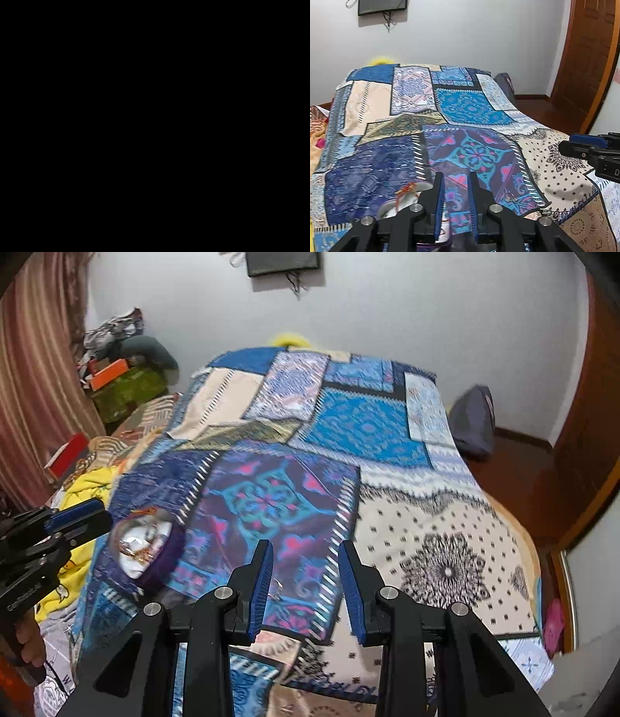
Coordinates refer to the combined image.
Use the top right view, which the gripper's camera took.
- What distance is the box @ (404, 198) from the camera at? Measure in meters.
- 0.195 meters.
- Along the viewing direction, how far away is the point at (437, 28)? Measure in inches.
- 47.3 inches.
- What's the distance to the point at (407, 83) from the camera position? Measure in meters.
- 0.636 meters.
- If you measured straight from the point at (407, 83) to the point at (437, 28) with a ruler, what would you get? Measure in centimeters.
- 87.0 centimeters.
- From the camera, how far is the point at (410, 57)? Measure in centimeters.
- 127.2 centimeters.
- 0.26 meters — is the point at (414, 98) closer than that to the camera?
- No.
